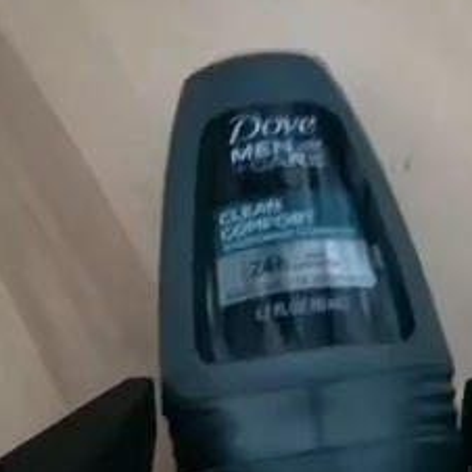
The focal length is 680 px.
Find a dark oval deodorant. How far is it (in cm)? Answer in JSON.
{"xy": [310, 393], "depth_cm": 9.2}
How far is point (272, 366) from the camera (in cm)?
9.3
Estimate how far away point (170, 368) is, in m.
0.10
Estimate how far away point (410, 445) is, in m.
0.09
